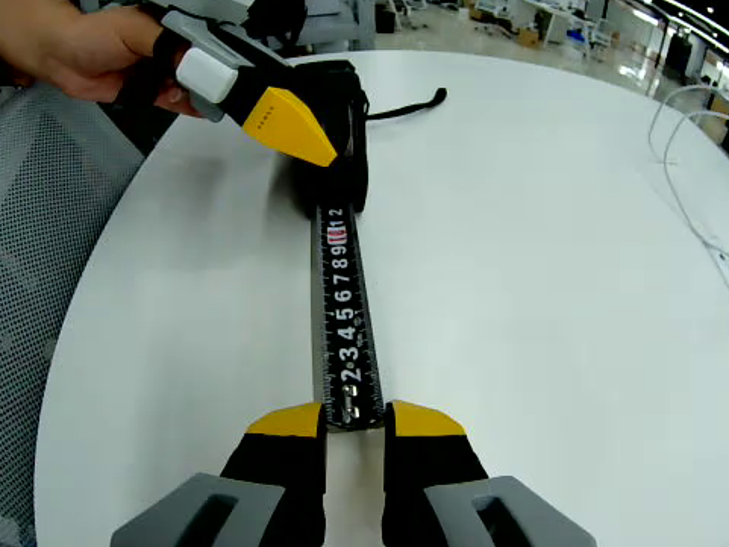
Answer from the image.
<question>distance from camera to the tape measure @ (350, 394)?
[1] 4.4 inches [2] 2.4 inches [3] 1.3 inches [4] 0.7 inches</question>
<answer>1</answer>
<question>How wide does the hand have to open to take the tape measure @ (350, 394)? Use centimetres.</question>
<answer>2.2 centimetres</answer>
